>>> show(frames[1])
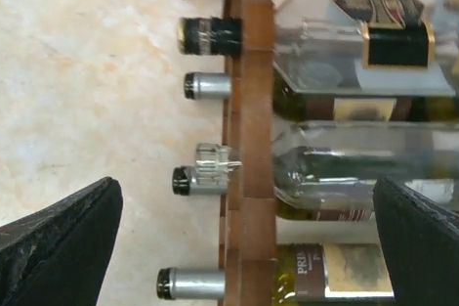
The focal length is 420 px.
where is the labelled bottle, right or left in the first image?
Right
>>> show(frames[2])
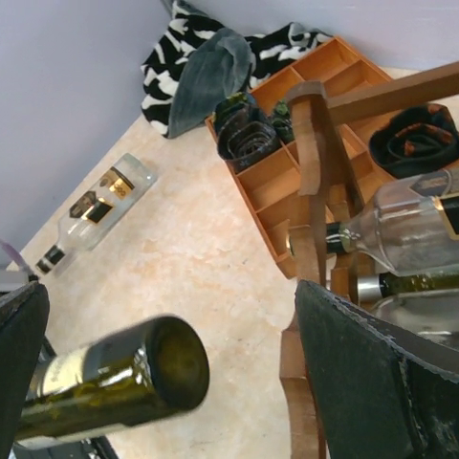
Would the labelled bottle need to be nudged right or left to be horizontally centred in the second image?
Right
